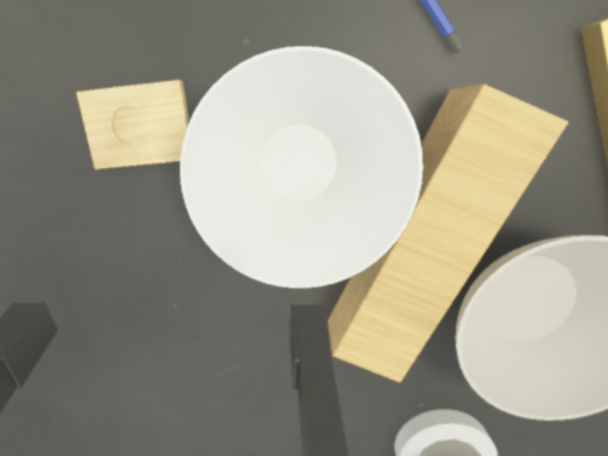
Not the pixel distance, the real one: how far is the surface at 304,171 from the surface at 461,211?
116 mm
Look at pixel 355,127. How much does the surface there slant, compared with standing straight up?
31°
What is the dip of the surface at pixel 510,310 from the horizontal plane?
0°
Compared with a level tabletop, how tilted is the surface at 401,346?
0°
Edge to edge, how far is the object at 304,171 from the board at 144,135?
42 mm
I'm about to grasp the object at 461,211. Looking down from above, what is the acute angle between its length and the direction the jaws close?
68°
